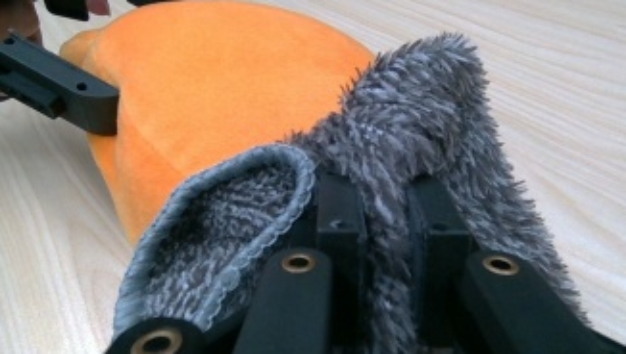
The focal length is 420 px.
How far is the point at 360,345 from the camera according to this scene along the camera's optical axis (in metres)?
0.078

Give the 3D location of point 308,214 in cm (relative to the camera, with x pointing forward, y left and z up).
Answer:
(9.1, 0.1, -0.8)

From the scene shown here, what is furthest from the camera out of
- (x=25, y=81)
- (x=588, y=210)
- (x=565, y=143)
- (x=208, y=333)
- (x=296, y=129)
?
(x=565, y=143)

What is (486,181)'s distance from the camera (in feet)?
0.335

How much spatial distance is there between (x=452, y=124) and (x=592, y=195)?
143mm

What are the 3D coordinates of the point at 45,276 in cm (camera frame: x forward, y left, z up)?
(21.2, 13.1, -4.8)

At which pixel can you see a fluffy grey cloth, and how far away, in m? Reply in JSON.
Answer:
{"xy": [427, 116], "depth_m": 0.092}

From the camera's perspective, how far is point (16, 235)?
0.233 m

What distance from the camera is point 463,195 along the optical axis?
99 millimetres

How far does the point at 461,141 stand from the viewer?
0.100 meters

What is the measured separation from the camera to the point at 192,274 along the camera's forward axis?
0.098m

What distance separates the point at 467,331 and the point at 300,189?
44 mm

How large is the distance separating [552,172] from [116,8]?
0.420 meters

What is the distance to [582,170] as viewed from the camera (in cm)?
20.4

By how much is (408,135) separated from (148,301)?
0.070 m

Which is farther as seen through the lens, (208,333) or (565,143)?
(565,143)

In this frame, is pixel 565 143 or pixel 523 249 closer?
pixel 523 249

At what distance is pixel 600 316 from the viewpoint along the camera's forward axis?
0.515 ft
